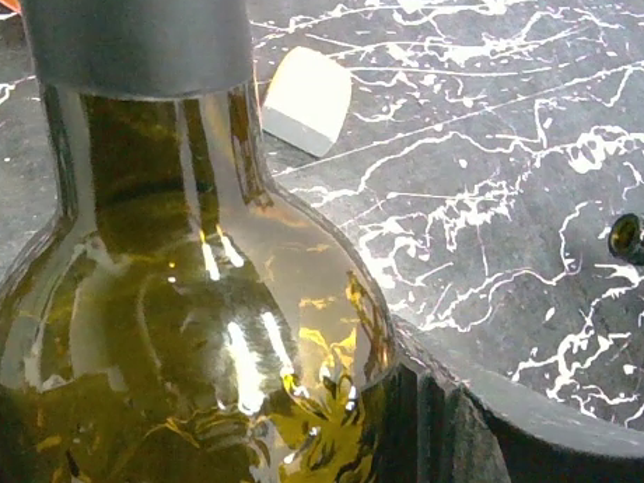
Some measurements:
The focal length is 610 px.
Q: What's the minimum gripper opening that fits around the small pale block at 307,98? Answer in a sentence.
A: The real width of the small pale block at 307,98 is roughly 1.8 inches.
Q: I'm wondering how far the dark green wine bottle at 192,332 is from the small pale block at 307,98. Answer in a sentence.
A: The dark green wine bottle at 192,332 lies at a distance from the small pale block at 307,98 of about 10.3 inches.
